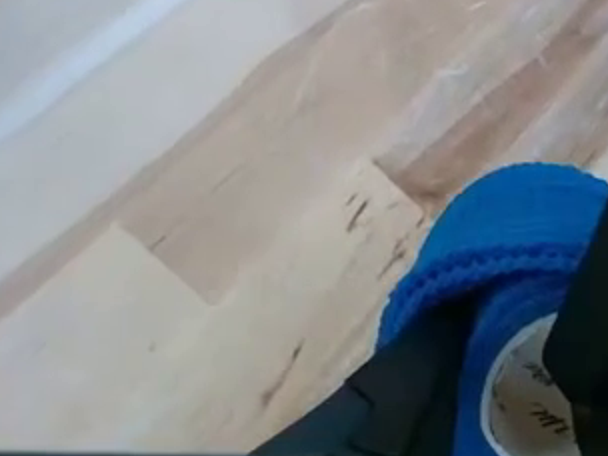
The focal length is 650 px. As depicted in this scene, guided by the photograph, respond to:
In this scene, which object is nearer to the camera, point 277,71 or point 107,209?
point 107,209

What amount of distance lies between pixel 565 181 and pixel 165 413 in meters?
0.162

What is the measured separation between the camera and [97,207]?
237 mm

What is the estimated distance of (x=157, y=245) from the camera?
237mm

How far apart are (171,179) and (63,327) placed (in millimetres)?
60

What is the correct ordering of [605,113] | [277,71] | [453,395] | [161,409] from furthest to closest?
1. [605,113]
2. [277,71]
3. [161,409]
4. [453,395]

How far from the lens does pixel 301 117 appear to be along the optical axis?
261 millimetres

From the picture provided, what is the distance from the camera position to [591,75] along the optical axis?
30.0cm

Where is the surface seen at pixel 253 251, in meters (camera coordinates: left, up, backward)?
(0.017, -0.008, -0.244)

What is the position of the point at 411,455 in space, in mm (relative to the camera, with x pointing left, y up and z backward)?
(-10, -22, -62)

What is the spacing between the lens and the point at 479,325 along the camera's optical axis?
9.5cm

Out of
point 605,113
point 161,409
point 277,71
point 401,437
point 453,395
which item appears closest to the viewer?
point 401,437

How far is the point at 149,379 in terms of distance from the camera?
0.743 feet

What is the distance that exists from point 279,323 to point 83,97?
105mm

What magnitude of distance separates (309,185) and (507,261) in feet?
0.542

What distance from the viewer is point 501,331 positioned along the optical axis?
9.4cm

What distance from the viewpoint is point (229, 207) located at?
0.808 ft

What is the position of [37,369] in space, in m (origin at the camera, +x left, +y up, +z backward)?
(0.081, -0.044, -0.221)

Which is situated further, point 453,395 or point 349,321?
point 349,321

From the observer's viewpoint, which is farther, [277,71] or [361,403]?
[277,71]

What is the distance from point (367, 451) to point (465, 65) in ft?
0.828

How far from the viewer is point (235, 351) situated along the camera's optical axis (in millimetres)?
234
